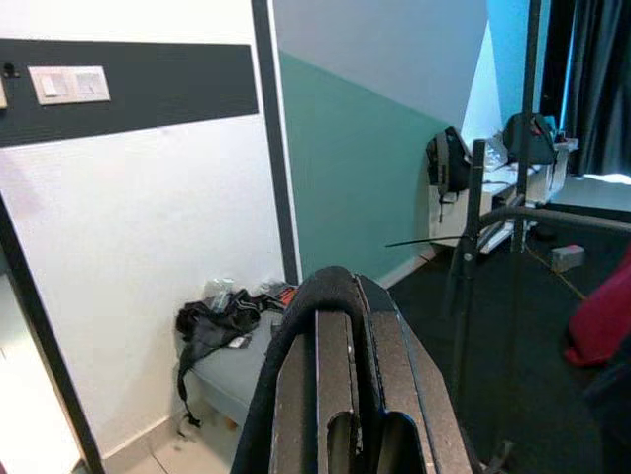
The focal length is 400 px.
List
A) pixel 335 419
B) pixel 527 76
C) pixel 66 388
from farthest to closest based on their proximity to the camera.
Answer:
pixel 66 388, pixel 527 76, pixel 335 419

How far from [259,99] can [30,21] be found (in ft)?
2.08

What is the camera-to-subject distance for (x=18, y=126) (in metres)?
0.89

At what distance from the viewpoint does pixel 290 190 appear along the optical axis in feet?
5.00

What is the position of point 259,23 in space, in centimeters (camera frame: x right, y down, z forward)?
(-18.1, -68.4, 127.0)

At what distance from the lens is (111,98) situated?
1013 mm

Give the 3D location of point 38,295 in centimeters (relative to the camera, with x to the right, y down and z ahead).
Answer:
(-69.1, 14.4, 99.3)

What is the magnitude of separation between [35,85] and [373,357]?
3.645ft

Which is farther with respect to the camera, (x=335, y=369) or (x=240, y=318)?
(x=240, y=318)

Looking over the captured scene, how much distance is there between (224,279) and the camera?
1.38 metres

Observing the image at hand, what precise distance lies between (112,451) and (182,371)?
0.36 metres

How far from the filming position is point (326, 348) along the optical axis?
0.238 feet

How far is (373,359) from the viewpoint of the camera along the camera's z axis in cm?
7.3

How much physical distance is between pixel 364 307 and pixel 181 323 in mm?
1278

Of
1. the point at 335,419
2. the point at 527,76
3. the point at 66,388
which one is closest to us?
the point at 335,419

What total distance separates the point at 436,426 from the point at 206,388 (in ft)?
4.14

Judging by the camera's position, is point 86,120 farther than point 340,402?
Yes

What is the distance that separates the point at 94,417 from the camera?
117.2cm

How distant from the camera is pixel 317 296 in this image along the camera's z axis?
0.251ft

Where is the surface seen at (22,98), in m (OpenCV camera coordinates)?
(-0.656, -0.309, 0.890)

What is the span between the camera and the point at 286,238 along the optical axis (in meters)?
1.56

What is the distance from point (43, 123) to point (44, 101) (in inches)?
1.95

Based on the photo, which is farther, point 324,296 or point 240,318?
point 240,318
